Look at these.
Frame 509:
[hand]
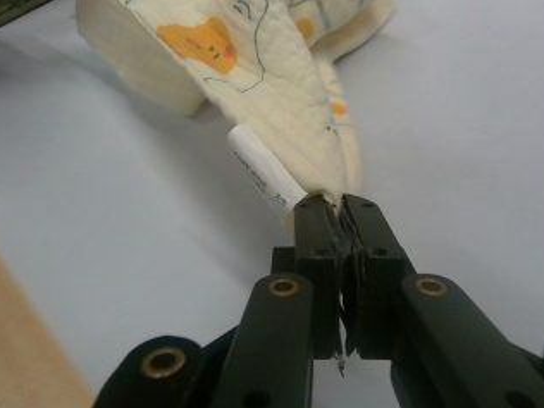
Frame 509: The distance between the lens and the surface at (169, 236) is 0.182 meters.
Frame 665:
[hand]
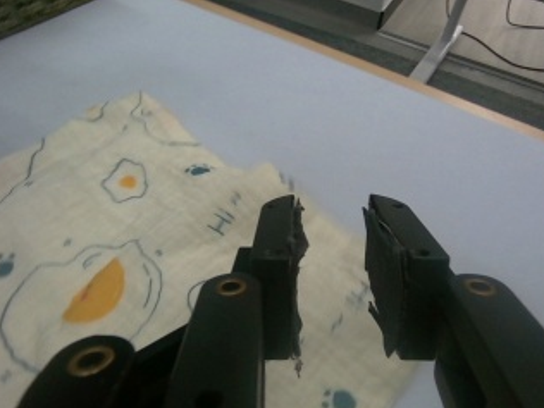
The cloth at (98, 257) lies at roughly 0.218 meters from the camera.
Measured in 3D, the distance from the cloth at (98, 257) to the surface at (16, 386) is 0.069 meters.
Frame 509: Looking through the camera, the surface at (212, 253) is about 0.172 meters away.
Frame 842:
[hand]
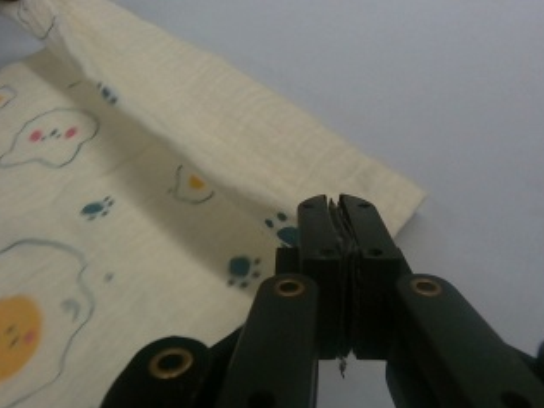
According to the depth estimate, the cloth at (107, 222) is 0.192 meters from the camera.
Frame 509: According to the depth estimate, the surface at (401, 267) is 0.076 meters from the camera.
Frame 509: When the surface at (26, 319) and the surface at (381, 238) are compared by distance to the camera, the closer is the surface at (381, 238).
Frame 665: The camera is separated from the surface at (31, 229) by 0.229 meters.
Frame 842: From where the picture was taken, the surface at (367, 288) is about 0.075 meters away.
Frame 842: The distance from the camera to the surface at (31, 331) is 0.161 meters.
